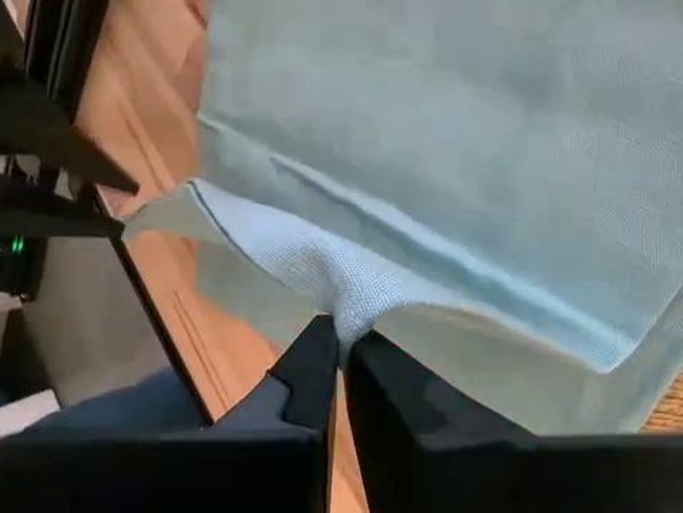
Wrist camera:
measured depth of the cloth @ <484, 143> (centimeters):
17.0
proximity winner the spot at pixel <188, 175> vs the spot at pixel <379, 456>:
spot at pixel <379, 456>
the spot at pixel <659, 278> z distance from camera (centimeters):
14.6
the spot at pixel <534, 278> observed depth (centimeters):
16.9
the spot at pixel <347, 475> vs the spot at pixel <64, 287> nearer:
spot at pixel <347, 475>
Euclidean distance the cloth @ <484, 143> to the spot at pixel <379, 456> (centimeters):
12.8
